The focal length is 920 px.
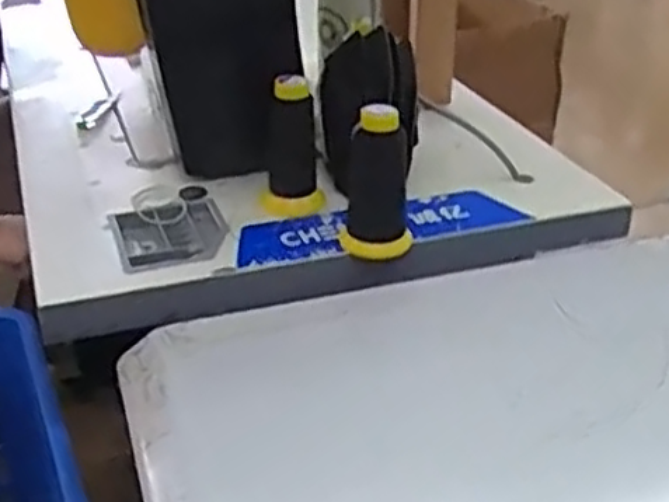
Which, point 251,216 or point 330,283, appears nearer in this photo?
point 330,283

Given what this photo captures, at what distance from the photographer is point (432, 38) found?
98.6 centimetres

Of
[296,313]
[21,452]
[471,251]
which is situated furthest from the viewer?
[21,452]

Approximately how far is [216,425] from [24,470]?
1.261ft

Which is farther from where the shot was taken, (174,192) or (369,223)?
(174,192)

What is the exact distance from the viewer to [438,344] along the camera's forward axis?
2.543 ft

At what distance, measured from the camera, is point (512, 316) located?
2.583ft

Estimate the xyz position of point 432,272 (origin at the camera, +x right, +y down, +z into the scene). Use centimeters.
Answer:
(8.3, 1.8, 77.2)

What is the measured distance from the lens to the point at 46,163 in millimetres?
971

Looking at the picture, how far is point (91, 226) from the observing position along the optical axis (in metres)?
0.856

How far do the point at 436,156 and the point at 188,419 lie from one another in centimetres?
36.0

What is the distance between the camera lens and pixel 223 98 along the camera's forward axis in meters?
0.895

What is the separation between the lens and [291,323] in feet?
2.334

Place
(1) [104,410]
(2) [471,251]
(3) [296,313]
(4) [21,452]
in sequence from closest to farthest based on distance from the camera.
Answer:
(3) [296,313] → (2) [471,251] → (4) [21,452] → (1) [104,410]

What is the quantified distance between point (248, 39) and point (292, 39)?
0.133 feet

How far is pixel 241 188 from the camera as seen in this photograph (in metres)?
0.855

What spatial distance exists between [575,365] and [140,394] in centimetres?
38.3

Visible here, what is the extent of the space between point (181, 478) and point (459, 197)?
350 mm

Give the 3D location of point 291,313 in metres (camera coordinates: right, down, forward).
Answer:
(-0.034, 0.049, 0.715)

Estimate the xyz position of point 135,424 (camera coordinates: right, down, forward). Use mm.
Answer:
(-140, 122, 644)

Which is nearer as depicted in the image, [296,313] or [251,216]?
[296,313]

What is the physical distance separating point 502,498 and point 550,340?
0.205m

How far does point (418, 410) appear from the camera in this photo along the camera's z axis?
0.802m
